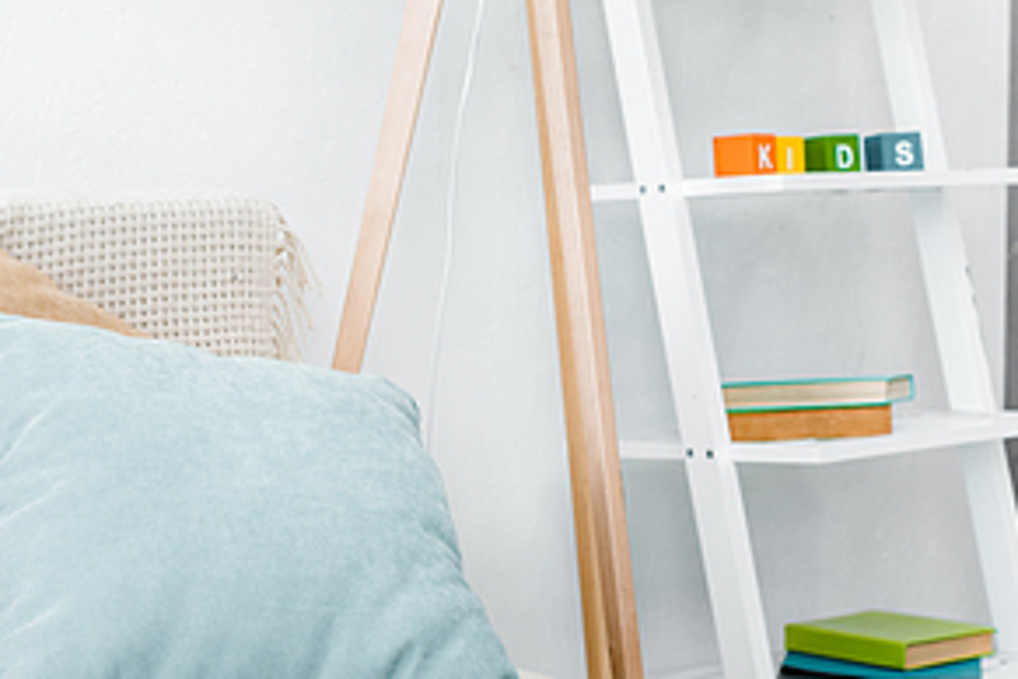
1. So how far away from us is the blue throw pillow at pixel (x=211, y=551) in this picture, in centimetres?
It's 219.4 centimetres away.
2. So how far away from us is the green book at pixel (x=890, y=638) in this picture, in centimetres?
It's 298.2 centimetres away.
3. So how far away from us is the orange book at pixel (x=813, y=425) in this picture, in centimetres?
It's 294.6 centimetres away.
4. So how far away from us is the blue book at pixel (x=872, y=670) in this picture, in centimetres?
It's 299.3 centimetres away.
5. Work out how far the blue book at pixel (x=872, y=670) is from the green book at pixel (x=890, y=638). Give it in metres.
Approximately 0.043 metres.
